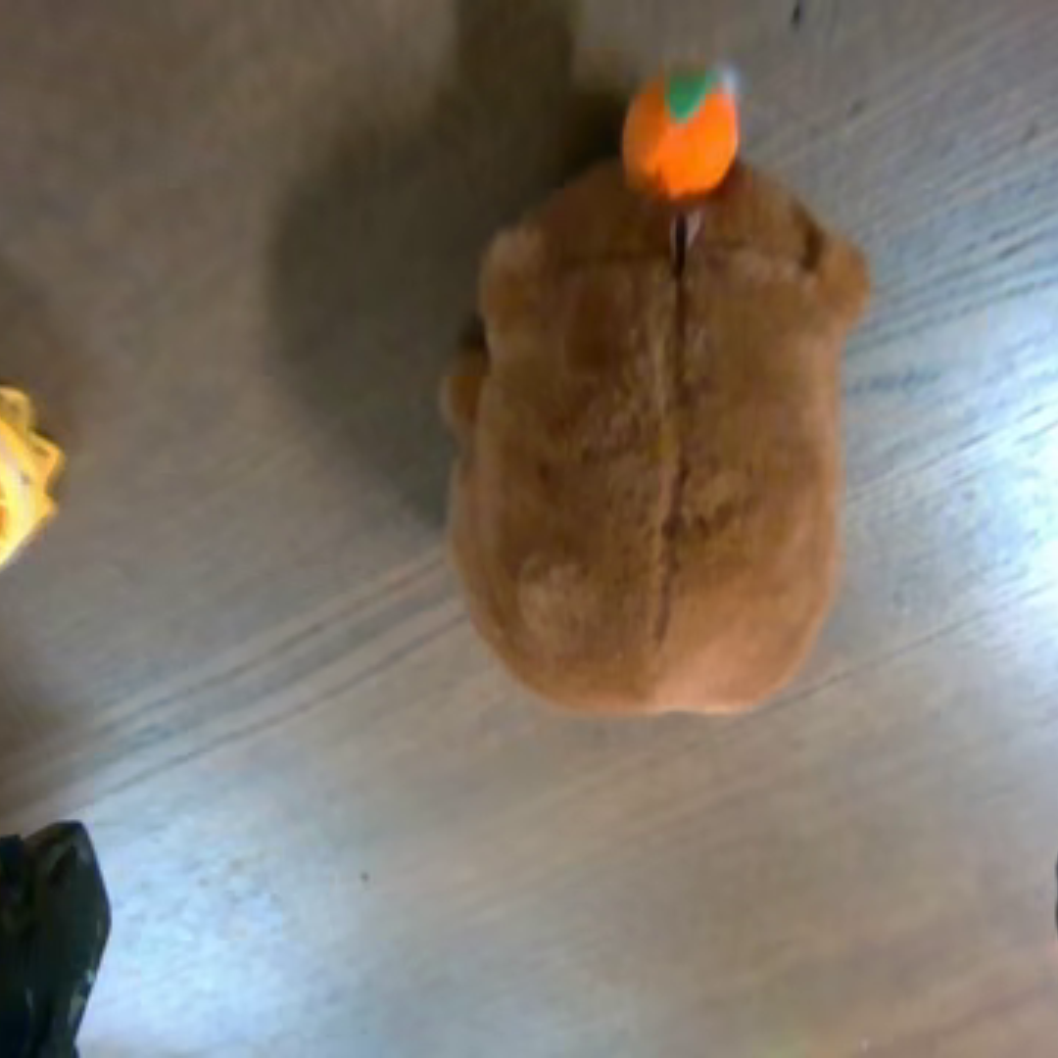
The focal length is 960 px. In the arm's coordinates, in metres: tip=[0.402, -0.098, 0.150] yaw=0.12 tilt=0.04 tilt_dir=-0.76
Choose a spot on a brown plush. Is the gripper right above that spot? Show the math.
Brown plush: pixel (639, 401)
Spot straight below the gripper: (547, 525)
Gap right in the image ≈ 0.016 m
Gap up in the image ≈ 0.022 m
Image right, in the arm's axes = (cos(yaw), sin(yaw)) = (cos(0.12), sin(0.12)) = (0.993, 0.120)
Image up, in the arm's axes = (-sin(yaw), cos(yaw)) = (-0.120, 0.993)
Move = gap right * image right + gap up * image up = 0.016 * (0.993, 0.120) + 0.022 * (-0.120, 0.993) = (0.013, 0.024) m
Target = tip + move = (0.402, -0.098) + (0.013, 0.024) = (0.415, -0.074) m
Length of the move = sqrt(0.013^2 + 0.024^2) = 0.027 m
Lined up (within 0.02 m)? 0.027 >= 0.02, so no
